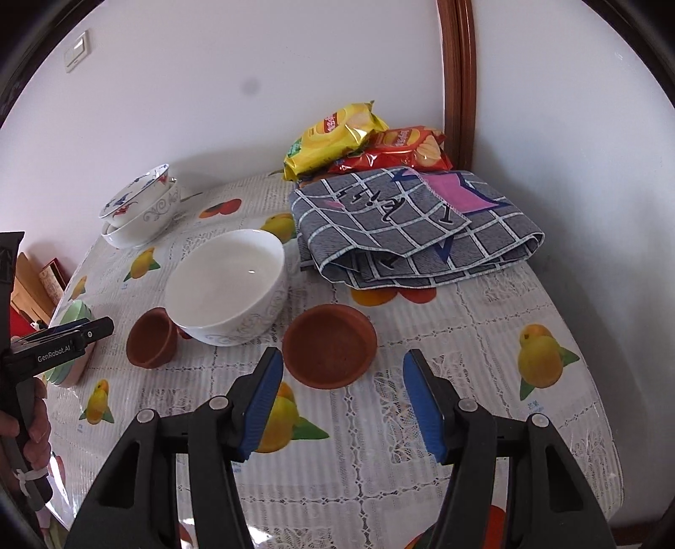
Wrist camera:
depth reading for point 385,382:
19cm.
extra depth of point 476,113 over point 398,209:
11cm.
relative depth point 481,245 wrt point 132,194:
-17cm.
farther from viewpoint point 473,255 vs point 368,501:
Point 473,255.
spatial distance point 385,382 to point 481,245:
17cm.
